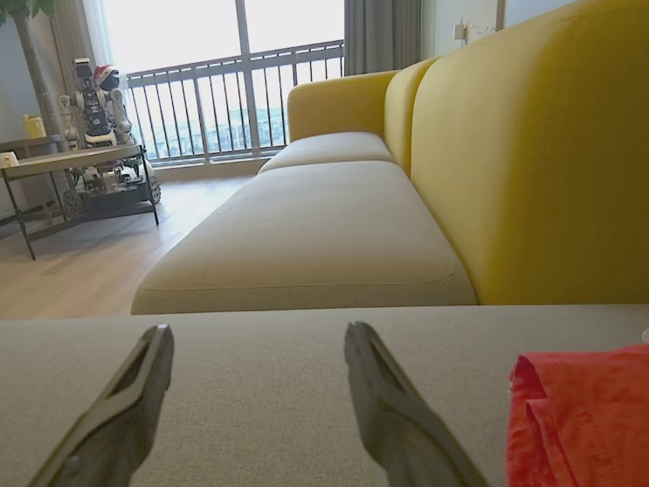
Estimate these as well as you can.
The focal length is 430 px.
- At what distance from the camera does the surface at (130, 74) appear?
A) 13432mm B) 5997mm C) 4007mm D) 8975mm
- C) 4007mm
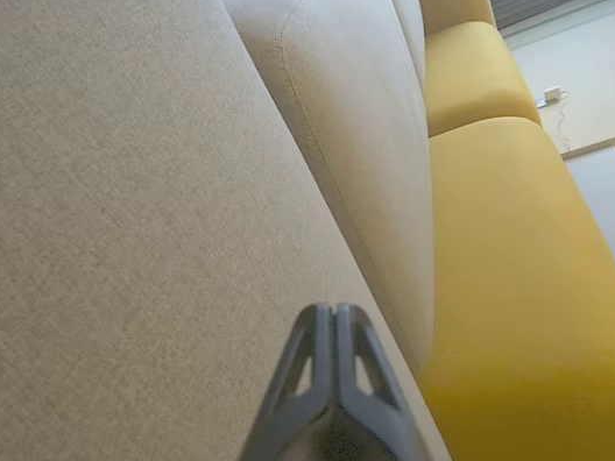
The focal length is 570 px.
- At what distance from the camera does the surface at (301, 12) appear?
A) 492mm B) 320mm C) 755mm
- C) 755mm
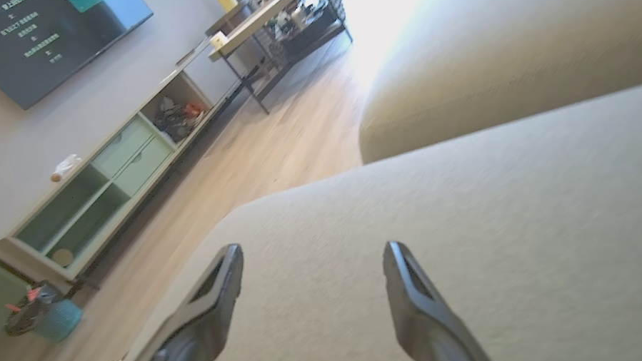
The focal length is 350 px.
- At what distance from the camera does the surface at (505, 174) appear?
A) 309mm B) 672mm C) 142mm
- A) 309mm
